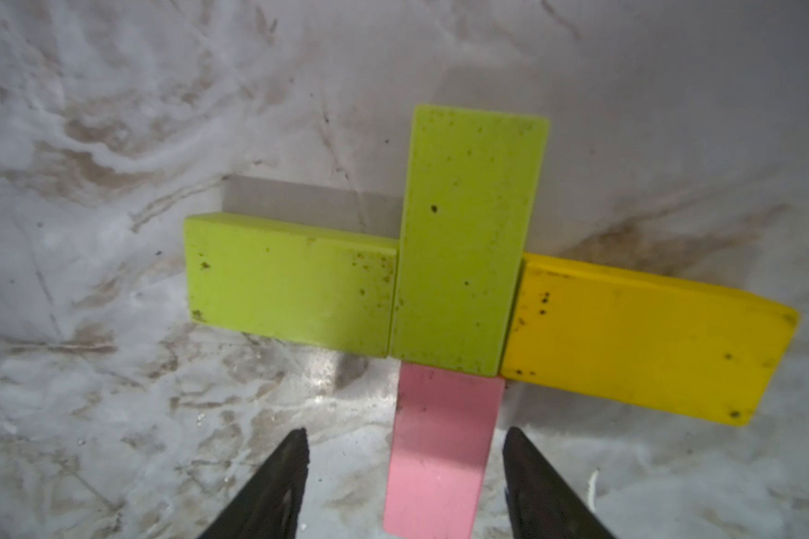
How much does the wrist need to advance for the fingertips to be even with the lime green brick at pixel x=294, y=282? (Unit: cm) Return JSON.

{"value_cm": 1.0}

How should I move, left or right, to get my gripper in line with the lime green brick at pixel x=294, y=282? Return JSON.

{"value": "left"}

